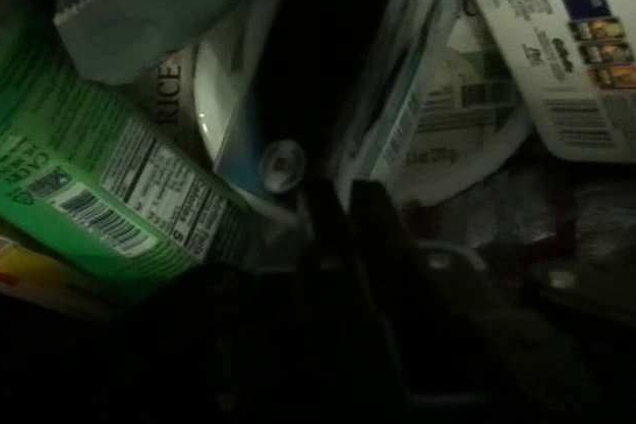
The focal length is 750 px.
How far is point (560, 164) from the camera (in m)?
0.29
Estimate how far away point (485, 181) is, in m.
0.29
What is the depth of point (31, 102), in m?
0.25
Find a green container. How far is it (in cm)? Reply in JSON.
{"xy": [23, 131], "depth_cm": 24.9}
